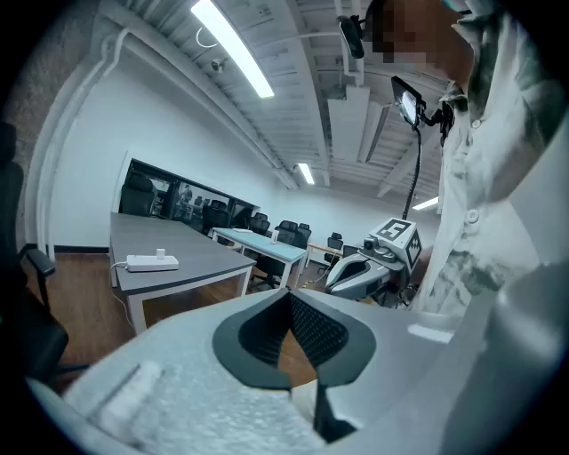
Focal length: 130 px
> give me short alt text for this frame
Wrist-camera view of a gripper in a room with desks and chairs, with a person at right.
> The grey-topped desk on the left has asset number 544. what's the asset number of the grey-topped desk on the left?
Asset number 544
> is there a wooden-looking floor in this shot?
Yes, the floor looks like brown wood.
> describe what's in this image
A fisheye view over a gripper's dark jaws shows an office-like room with desks, black office chairs and ceiling lights, with a person in a patterned white shirt holding another device on the right.
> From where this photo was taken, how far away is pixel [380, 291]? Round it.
20 cm
